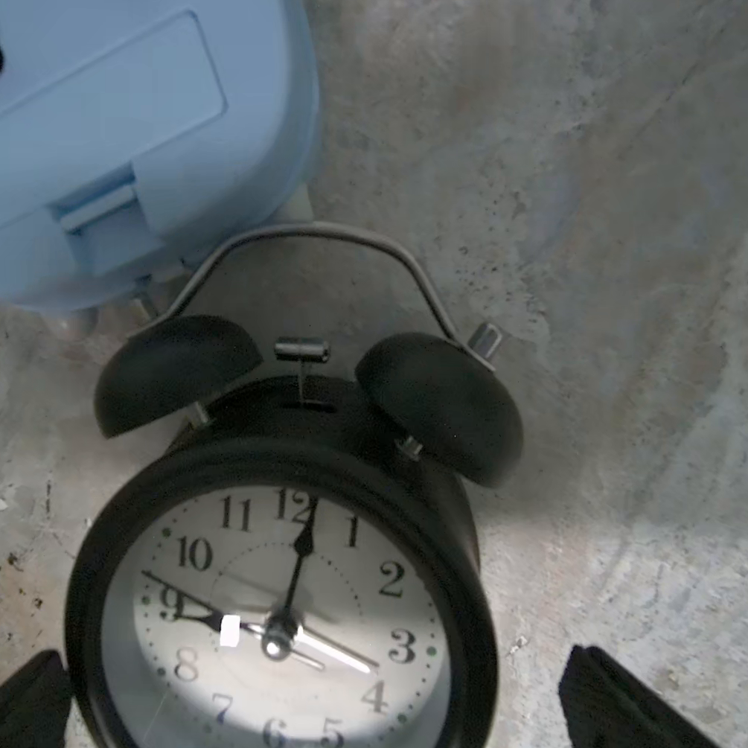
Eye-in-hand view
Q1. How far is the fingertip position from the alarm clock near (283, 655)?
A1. 0.007 m.

